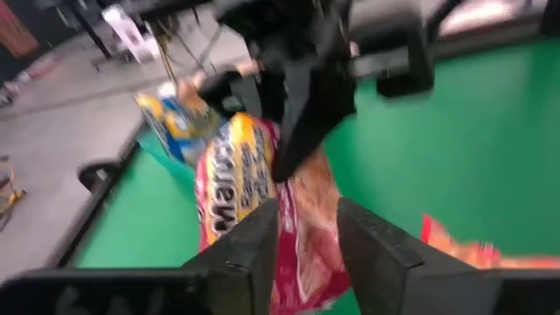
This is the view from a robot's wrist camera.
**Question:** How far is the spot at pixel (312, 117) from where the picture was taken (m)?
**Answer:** 0.189 m

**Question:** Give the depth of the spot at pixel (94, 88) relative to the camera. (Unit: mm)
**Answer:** 3456 mm

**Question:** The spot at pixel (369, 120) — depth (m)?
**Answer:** 0.412 m

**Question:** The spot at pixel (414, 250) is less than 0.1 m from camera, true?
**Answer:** yes

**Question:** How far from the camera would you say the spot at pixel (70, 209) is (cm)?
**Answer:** 190.4 cm

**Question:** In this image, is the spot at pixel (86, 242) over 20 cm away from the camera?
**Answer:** yes

